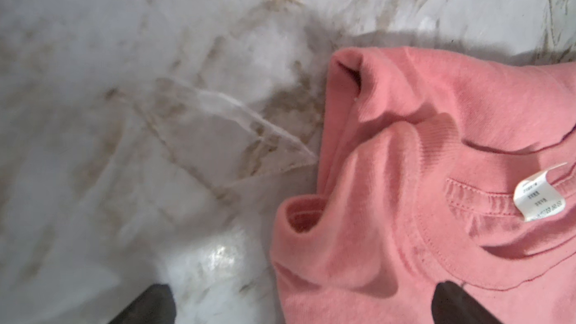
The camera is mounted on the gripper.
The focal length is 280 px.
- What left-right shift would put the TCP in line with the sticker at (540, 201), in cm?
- My estimate is 13.2 centimetres to the right.
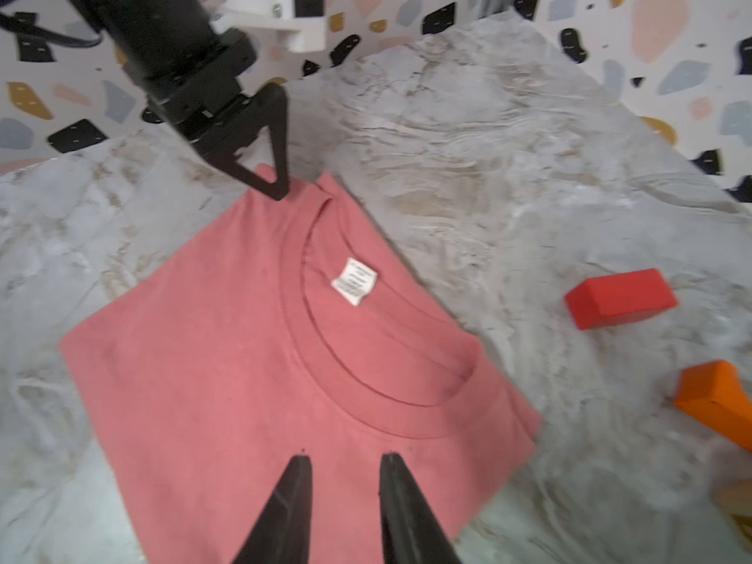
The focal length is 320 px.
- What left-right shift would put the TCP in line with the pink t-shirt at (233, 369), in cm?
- My estimate is 8.4 centimetres to the left.
